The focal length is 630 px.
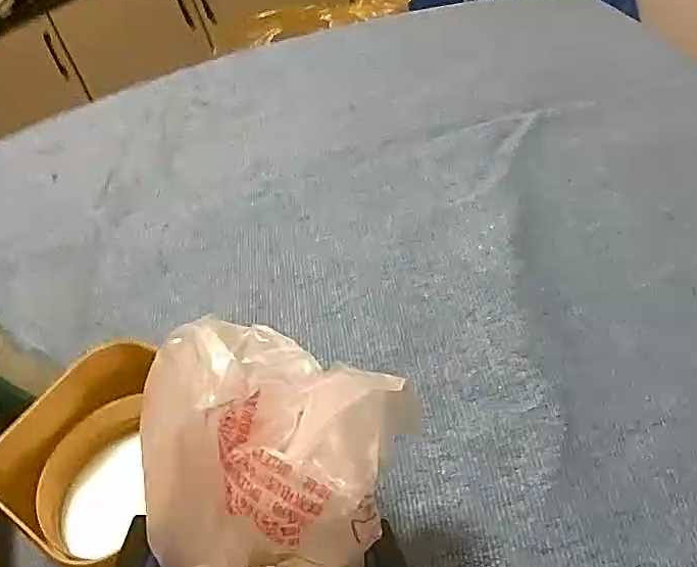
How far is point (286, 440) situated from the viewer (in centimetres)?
8.9

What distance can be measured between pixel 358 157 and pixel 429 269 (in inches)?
3.87

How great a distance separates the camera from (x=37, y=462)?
15.9cm

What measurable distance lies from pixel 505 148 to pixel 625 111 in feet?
0.238

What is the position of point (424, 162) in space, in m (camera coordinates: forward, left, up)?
(0.280, -0.035, 0.055)

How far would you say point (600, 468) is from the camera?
5.69 inches

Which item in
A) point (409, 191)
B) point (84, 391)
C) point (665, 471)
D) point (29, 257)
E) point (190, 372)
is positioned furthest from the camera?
point (29, 257)

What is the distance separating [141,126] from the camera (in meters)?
0.418

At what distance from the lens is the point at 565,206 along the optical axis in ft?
0.763

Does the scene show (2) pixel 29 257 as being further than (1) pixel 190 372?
Yes

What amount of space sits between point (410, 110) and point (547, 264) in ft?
0.489

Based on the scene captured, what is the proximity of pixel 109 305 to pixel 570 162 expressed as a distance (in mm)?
206

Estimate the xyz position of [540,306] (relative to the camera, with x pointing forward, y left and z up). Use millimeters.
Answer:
(194, -62, -6)

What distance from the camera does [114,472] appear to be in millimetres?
165

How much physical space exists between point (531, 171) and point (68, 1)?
1.541 m

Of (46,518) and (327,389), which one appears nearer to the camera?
(327,389)

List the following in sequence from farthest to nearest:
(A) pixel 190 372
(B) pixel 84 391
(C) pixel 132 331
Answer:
(C) pixel 132 331 > (B) pixel 84 391 > (A) pixel 190 372

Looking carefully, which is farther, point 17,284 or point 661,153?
point 17,284

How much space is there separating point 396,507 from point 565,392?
0.058m

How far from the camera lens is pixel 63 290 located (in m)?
0.271

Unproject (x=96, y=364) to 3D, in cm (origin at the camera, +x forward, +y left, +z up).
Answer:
(17.4, 7.5, -2.3)

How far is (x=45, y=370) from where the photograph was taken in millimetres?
191

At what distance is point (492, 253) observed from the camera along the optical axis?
21.9 cm
